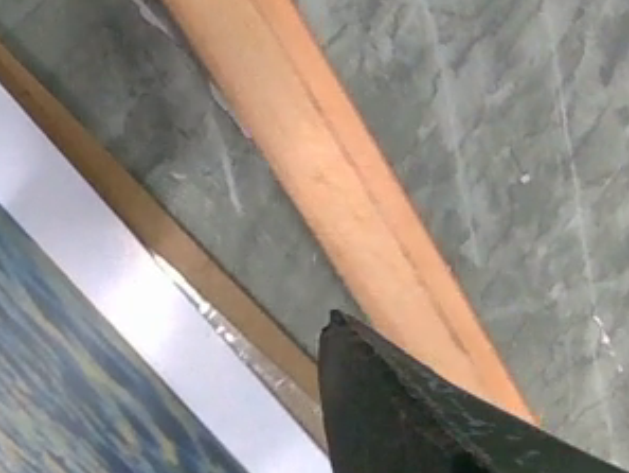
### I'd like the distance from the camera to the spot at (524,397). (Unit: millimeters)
About 250 millimeters.

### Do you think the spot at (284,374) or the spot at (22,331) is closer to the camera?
The spot at (22,331).

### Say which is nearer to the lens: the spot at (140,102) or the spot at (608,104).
The spot at (140,102).

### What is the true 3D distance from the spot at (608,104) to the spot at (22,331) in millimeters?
About 148 millimeters.

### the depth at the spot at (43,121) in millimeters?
About 181 millimeters.

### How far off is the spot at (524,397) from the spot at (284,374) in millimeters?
About 70 millimeters.

